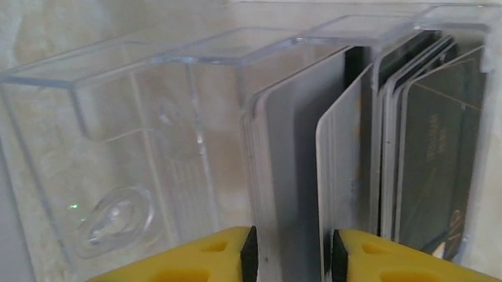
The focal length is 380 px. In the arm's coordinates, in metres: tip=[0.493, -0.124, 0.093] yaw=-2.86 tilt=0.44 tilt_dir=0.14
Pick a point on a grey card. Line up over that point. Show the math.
Grey card: at (289, 162)
Where the gripper would land: (295, 246)
Offset right in the picture ≈ -0.003 m
Offset up in the picture ≈ 0.021 m
Picture right, in the arm's axes = (cos(yaw), sin(yaw)) = (cos(-2.86), sin(-2.86)) = (-0.961, -0.278)
Picture up, in the arm's axes = (-sin(yaw), cos(yaw)) = (0.278, -0.961)
Move = offset right × picture right + offset up × picture up = -0.003 × (-0.961, -0.278) + 0.021 × (0.278, -0.961) = (0.009, -0.019) m
New position = tip + move = (0.493, -0.124) + (0.009, -0.019) = (0.502, -0.143) m
Distance to move = √(0.009² + (-0.019)²) = 0.021 m
Lined up to begin with (within 0.02 m)? 0.021 ≥ 0.02, so no
